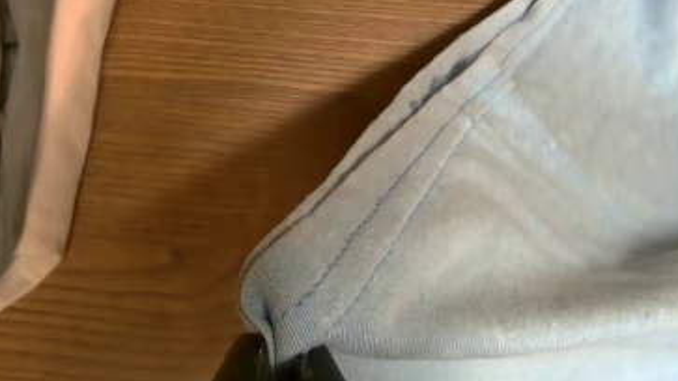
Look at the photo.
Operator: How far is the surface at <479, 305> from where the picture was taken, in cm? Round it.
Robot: About 31 centimeters.
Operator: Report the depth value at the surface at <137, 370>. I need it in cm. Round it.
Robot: About 31 centimeters.
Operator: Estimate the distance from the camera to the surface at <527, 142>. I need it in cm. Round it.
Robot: About 32 centimeters.
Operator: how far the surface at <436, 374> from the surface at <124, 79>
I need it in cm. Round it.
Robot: About 22 centimeters.
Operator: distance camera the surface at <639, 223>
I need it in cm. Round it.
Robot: About 33 centimeters.
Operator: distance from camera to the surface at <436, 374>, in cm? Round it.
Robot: About 31 centimeters.
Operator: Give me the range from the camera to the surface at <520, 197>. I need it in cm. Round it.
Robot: About 32 centimeters.
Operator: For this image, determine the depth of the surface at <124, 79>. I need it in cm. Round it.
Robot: About 31 centimeters.
